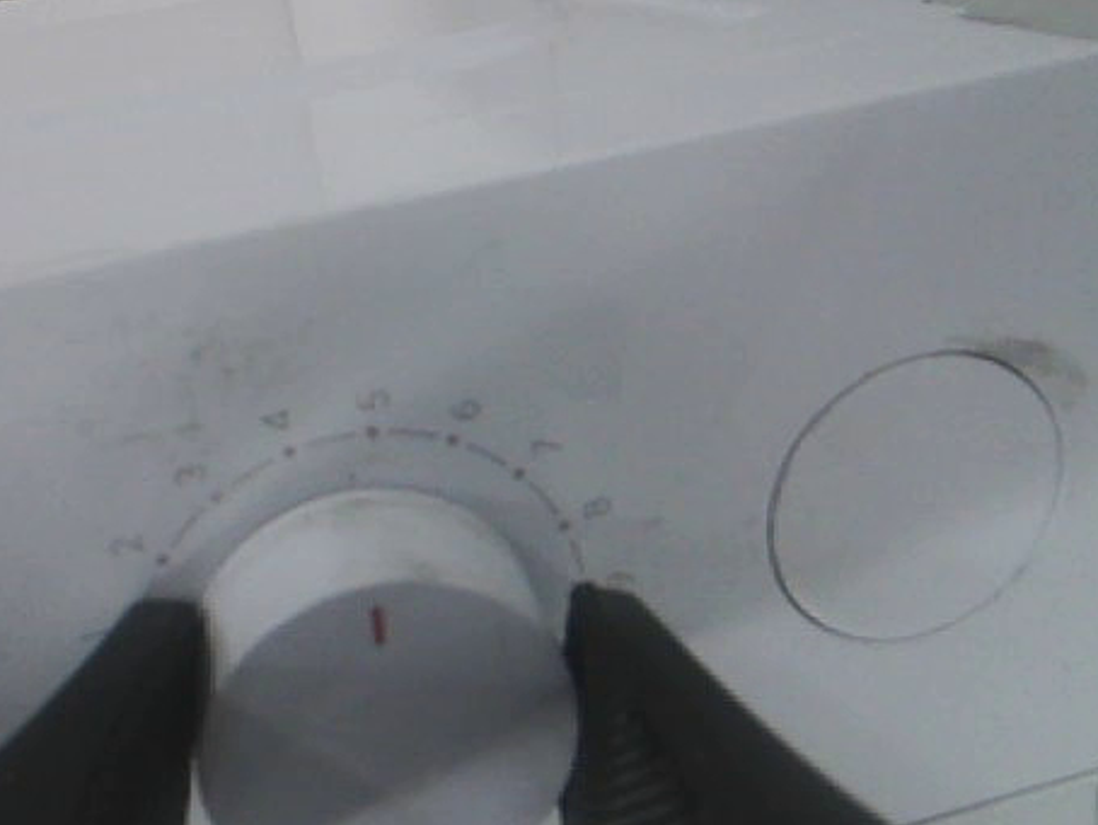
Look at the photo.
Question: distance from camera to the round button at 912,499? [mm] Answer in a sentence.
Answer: The round button at 912,499 is at a depth of 136 millimetres.

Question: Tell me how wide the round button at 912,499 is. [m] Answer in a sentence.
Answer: In reality, the round button at 912,499 is 0.036 metres wide.

